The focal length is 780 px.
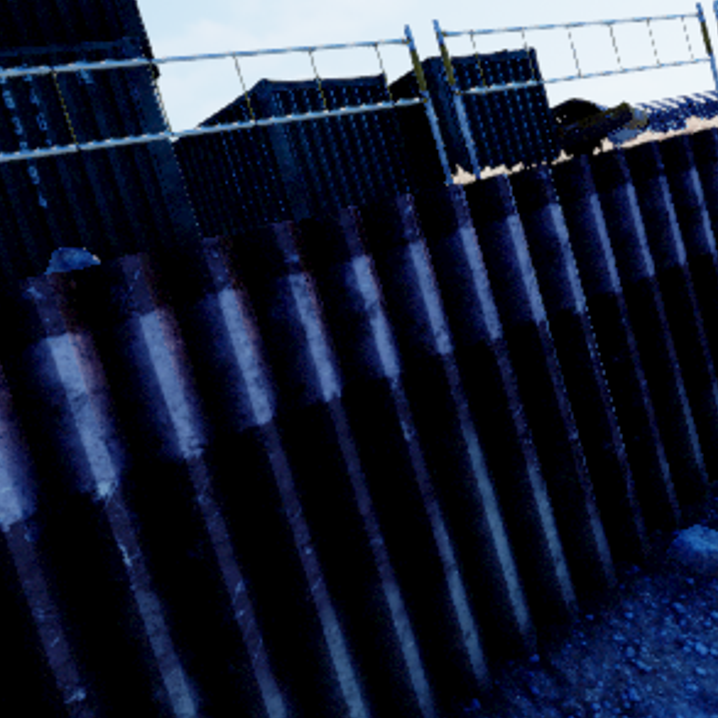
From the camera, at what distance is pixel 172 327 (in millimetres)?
4996

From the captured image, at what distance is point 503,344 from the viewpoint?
616 centimetres

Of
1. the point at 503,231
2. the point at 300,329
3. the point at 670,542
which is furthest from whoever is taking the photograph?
the point at 670,542

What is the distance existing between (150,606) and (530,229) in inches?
160

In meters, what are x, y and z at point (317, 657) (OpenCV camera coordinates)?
(-0.24, 1.96, 5.30)

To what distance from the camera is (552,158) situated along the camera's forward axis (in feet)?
45.2

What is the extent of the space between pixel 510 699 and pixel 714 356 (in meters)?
4.00

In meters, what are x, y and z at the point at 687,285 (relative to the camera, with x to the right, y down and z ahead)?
(3.21, -0.72, 7.27)

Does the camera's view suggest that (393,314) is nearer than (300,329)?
No

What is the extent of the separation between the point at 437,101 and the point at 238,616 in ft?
32.1

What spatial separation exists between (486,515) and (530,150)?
9.26 m

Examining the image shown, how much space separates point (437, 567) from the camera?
18.8 ft

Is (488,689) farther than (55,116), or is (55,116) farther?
(55,116)

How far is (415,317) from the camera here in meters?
5.82

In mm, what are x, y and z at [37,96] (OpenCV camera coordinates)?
(-3132, -2622, 8154)

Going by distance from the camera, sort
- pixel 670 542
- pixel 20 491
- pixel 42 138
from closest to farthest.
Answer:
pixel 20 491
pixel 670 542
pixel 42 138

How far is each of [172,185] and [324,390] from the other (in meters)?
4.33

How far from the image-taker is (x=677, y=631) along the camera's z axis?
19.9ft

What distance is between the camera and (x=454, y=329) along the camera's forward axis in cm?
608

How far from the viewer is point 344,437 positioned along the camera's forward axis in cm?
541

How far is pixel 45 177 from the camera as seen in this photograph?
8.18 meters

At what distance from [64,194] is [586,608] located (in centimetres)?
637

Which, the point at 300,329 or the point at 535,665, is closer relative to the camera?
the point at 300,329
